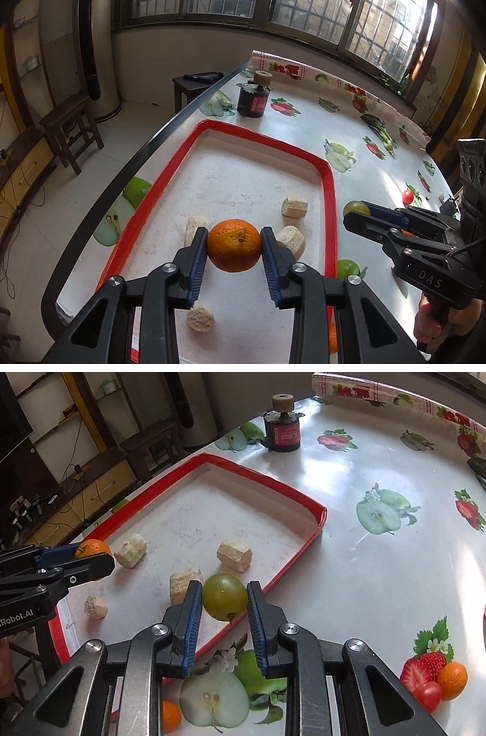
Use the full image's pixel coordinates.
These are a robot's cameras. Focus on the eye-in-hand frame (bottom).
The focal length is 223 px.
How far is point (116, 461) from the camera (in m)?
1.532
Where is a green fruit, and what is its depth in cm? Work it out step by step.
Pixel: (223, 596)
Opposite edges: (209, 576), (238, 616)
Size in pixels = sqrt((238 - 209)^2 + (616 - 576)^2) = 49 px
Physical size: about 2.6 cm
Depth = focal length * physical size / size in pixels = 223 * 2.6 / 49 = 11.8 cm
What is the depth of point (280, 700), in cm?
12.9
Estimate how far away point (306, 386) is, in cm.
117.1
